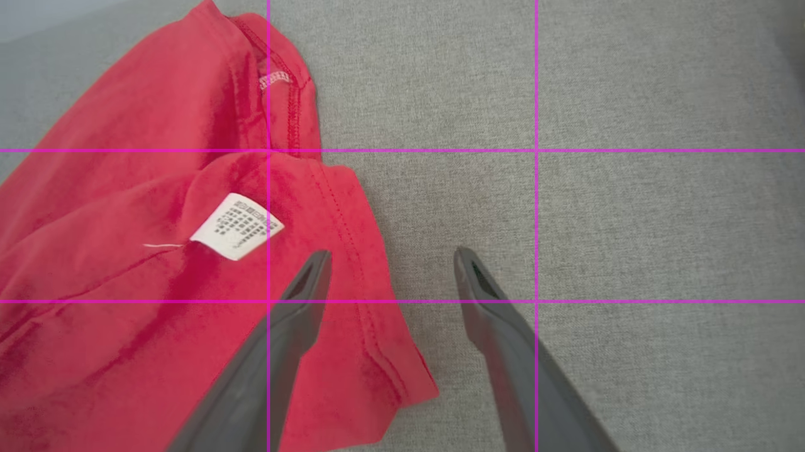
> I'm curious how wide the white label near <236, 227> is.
0.022 m
